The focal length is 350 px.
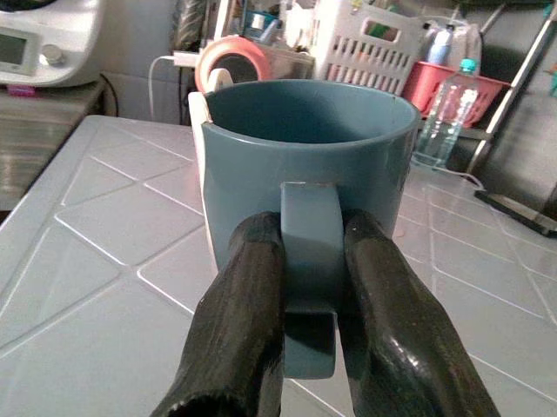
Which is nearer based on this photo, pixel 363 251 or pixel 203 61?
pixel 363 251

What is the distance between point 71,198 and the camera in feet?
1.091

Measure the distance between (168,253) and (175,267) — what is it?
20mm

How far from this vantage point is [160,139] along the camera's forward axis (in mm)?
552

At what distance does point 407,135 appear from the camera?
0.320 feet

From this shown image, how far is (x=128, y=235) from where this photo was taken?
29.4 centimetres

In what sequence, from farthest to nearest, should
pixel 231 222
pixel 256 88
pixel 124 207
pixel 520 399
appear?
pixel 124 207
pixel 520 399
pixel 256 88
pixel 231 222

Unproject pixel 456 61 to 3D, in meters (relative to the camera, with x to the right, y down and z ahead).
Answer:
(0.375, -0.301, 0.747)

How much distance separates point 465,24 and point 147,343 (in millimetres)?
843

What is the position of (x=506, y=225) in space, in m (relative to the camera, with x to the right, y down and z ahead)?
(0.345, 0.035, 0.535)

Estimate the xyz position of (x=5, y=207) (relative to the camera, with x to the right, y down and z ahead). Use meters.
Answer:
(-0.246, 0.004, 0.316)

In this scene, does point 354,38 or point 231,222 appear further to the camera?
point 354,38

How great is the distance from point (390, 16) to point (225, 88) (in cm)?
64.8

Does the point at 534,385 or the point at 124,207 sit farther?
the point at 124,207

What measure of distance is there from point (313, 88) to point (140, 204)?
0.253 metres

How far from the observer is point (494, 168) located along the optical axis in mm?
931

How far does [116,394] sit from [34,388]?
0.036 metres

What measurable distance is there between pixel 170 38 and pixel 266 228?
91.2cm

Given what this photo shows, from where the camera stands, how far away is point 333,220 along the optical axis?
3.15 inches

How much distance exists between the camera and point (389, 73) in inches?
28.45

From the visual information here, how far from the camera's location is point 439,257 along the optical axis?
0.381 metres

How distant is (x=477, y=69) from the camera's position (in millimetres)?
710

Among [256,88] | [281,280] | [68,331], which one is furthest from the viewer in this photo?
[68,331]
